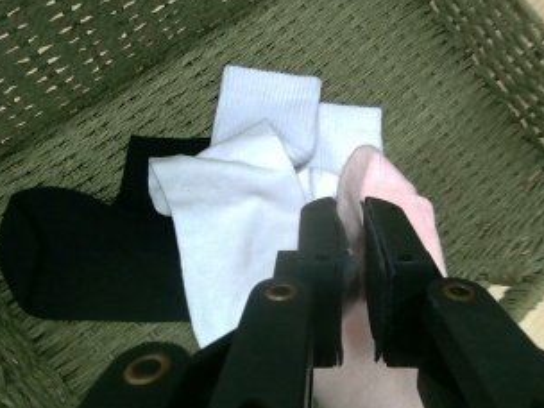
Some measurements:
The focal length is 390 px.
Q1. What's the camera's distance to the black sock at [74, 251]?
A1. 0.242 m

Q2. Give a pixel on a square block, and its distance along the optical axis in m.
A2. Not in this picture

